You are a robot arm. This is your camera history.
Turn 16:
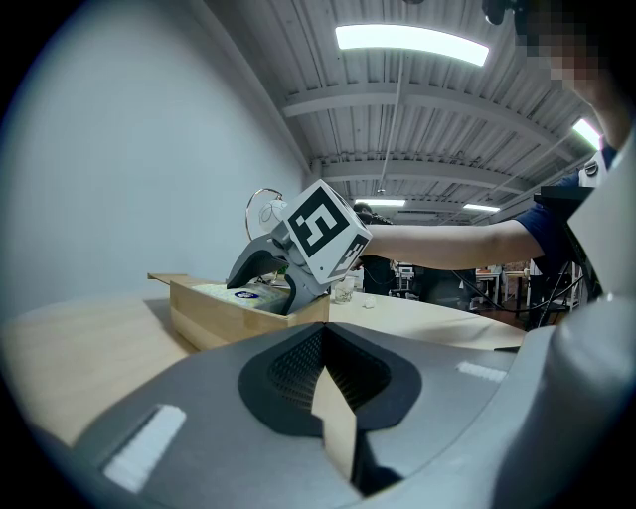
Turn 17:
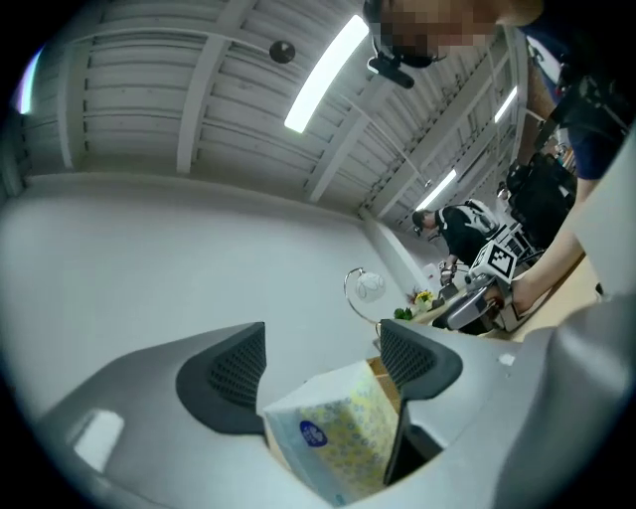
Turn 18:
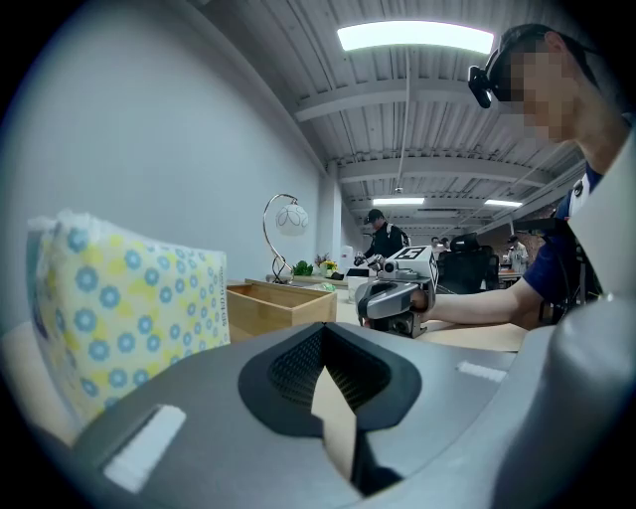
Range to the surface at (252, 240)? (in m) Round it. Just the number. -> 1.2
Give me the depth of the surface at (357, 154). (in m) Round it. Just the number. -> 2.6
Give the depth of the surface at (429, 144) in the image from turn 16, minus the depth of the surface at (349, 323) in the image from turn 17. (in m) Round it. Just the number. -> 0.8
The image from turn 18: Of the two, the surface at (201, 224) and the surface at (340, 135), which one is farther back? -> surface at (340, 135)
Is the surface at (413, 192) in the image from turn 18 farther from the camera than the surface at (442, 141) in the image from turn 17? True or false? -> true
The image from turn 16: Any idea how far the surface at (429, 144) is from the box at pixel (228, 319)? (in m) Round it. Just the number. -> 3.4
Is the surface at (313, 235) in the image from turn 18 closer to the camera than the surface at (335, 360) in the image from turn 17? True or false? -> false
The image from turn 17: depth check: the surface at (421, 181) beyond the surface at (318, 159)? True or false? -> true
